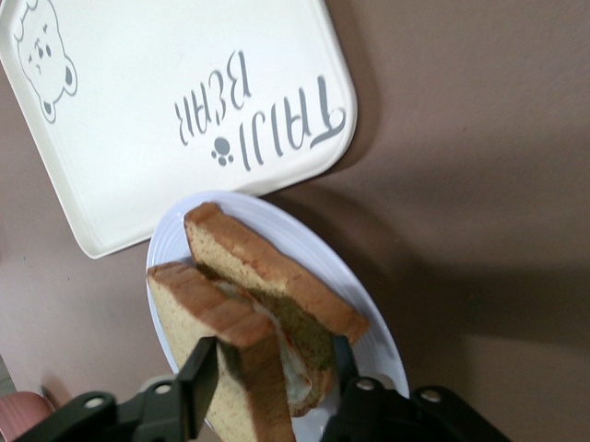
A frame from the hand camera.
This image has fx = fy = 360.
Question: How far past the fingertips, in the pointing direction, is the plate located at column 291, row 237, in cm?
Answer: ~2.6cm

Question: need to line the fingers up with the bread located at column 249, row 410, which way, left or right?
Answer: Left

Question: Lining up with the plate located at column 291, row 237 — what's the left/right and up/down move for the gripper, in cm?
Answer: 0.8cm right and 4.9cm up

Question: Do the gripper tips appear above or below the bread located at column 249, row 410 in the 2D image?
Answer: Above

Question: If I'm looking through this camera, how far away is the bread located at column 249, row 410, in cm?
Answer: ~16.1cm

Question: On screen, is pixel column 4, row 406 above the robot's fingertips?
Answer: No

